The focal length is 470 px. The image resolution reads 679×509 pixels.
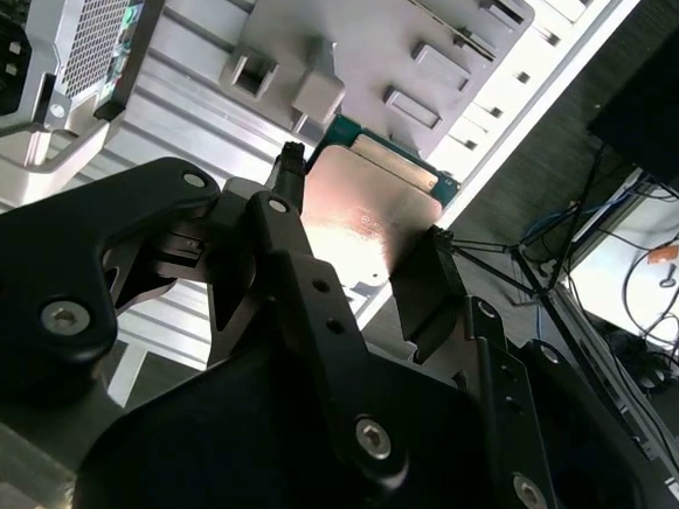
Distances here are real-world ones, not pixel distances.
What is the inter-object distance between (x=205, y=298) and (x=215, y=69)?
11.24 inches

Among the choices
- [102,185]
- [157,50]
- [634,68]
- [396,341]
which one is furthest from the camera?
[396,341]

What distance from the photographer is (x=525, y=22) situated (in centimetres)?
39.2

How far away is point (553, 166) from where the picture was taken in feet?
4.693

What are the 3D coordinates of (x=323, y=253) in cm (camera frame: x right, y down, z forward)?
(-0.5, 0.0, 14.9)

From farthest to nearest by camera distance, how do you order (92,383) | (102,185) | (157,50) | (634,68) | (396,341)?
(396,341) → (634,68) → (157,50) → (102,185) → (92,383)

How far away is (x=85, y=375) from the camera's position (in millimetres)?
61

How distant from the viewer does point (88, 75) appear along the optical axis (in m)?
0.335

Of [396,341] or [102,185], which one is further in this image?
[396,341]

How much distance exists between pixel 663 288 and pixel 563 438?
1773 mm

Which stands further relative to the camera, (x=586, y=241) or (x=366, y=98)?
(x=586, y=241)

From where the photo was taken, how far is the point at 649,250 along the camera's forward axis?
57.28 inches

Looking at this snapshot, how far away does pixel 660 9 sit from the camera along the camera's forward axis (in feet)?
3.869

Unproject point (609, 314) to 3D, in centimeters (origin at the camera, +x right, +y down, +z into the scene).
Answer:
(92.4, 20.6, 161.2)

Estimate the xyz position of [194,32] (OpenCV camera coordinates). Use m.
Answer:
(-0.132, -0.203, 0.410)

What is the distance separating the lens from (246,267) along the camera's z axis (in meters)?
0.104

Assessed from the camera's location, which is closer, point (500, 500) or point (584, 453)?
point (500, 500)

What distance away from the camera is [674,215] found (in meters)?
1.380

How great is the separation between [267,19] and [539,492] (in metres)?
0.422

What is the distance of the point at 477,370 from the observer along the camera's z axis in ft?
0.307

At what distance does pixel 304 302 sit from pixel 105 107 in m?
0.416

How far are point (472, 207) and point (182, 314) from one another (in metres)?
1.133

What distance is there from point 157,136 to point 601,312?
1.601m
